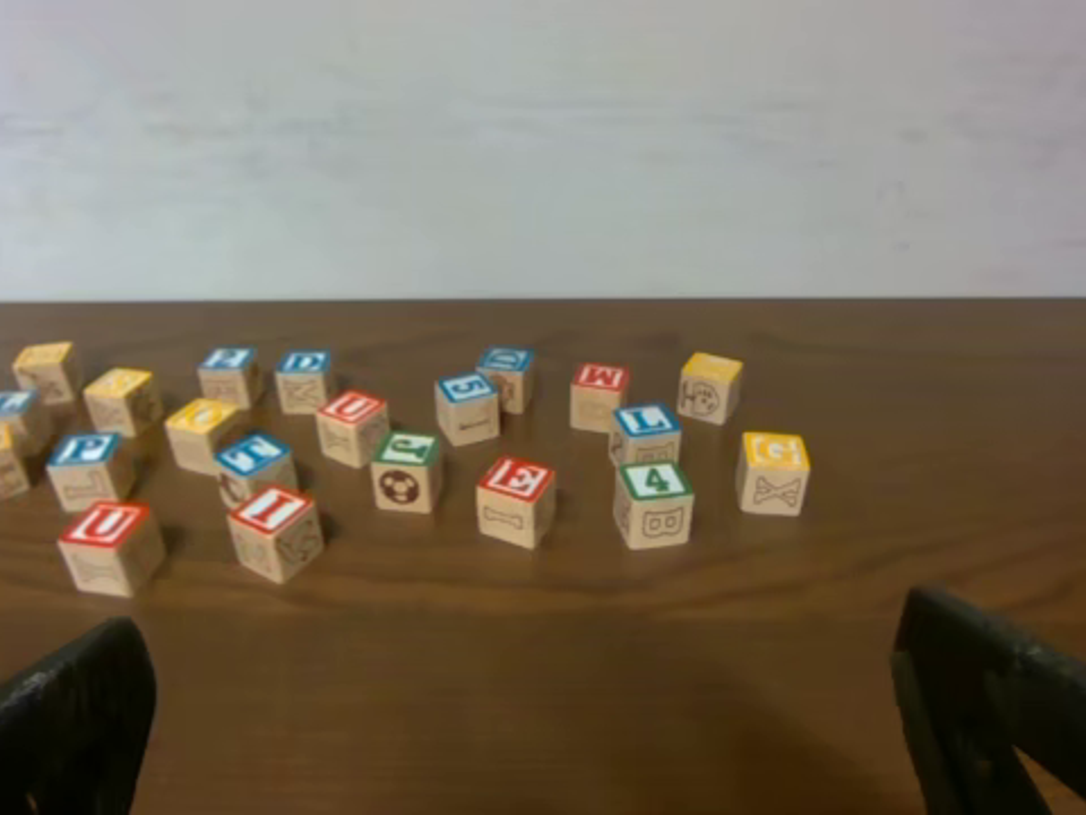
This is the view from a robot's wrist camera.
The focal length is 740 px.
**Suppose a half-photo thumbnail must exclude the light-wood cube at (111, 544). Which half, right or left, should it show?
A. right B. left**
A. right

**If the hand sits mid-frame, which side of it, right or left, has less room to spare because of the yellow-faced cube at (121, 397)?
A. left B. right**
A. left

